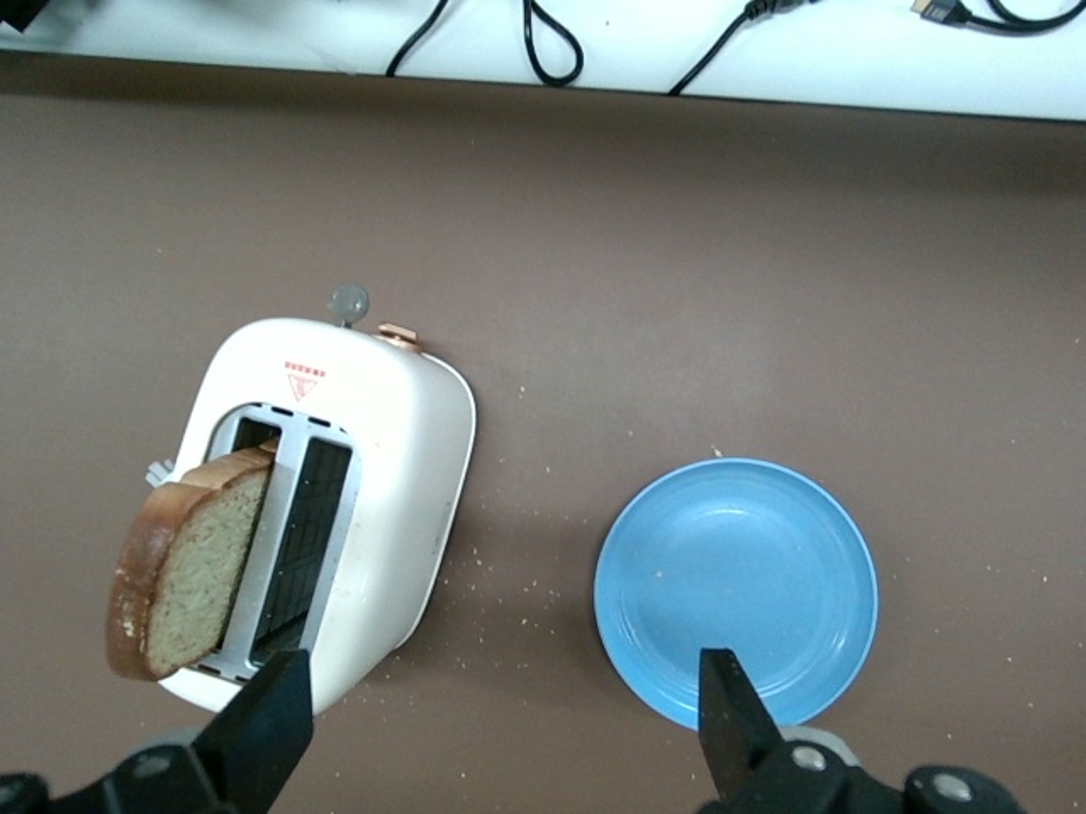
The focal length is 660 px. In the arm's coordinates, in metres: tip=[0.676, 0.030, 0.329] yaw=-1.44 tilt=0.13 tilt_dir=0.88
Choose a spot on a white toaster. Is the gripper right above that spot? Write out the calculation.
White toaster: at (374, 490)
Spot straight below the gripper: (576, 499)
Error right in the image ≈ -0.098 m
Error up in the image ≈ 0.025 m
Image right, in the arm's axes = (cos(yaw), sin(yaw)) = (cos(-1.44), sin(-1.44)) = (0.130, -0.991)
Image up, in the arm's axes = (-sin(yaw), cos(yaw)) = (0.991, 0.130)
Move = error right * image right + error up * image up = -0.098 * (0.130, -0.991) + 0.025 * (0.991, 0.130) = (0.012, 0.100) m
Target = tip + move = (0.676, 0.030) + (0.012, 0.100) = (0.688, 0.130) m
Distance to move = sqrt(0.012^2 + 0.100^2) = 0.101 m
Lined up (within 0.02 m)? 0.101 >= 0.02, so no
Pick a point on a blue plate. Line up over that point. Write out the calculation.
Blue plate: at (737, 589)
Spot straight below the gripper: (576, 499)
Error right in the image ≈ 0.118 m
Error up in the image ≈ -0.068 m
Image right, in the arm's axes = (cos(yaw), sin(yaw)) = (cos(-1.44), sin(-1.44)) = (0.130, -0.991)
Image up, in the arm's axes = (-sin(yaw), cos(yaw)) = (0.991, 0.130)
Move = error right * image right + error up * image up = 0.118 * (0.130, -0.991) + (-0.068) * (0.991, 0.130) = (-0.052, -0.126) m
Target = tip + move = (0.676, 0.030) + (-0.052, -0.126) = (0.624, -0.096) m
Distance to move = sqrt((-0.052)^2 + (-0.126)^2) = 0.136 m
Lined up before moving (within 0.02 m)? 0.136 >= 0.02, so no
